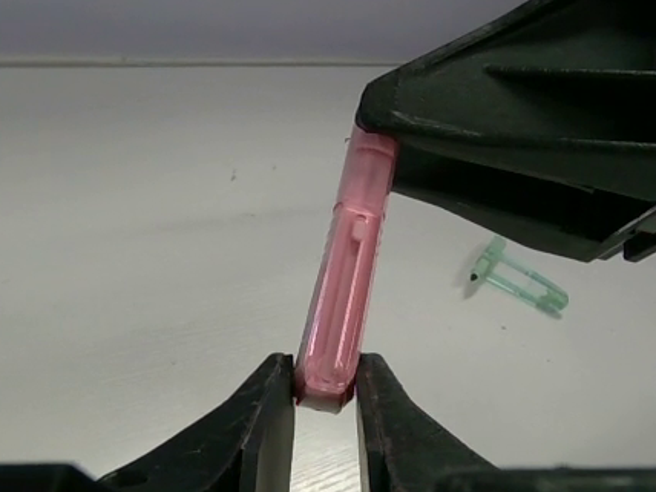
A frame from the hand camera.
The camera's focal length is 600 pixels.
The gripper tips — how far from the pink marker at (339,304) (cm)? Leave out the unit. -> 2.1
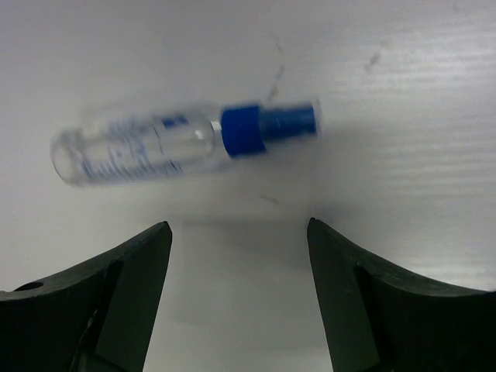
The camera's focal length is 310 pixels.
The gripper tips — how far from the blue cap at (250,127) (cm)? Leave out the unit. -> 4.8
